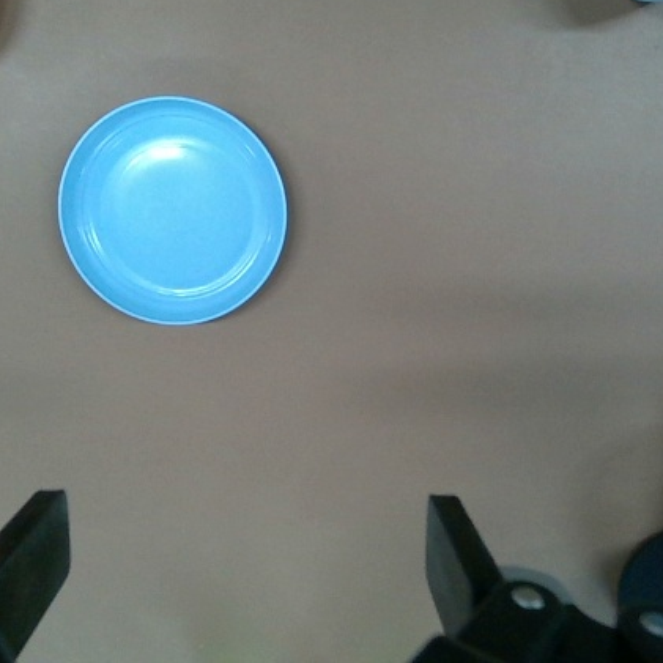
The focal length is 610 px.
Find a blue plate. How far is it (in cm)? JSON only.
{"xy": [172, 197], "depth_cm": 54.5}
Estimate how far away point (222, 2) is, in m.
0.518
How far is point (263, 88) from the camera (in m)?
0.533
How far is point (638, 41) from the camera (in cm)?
53.0
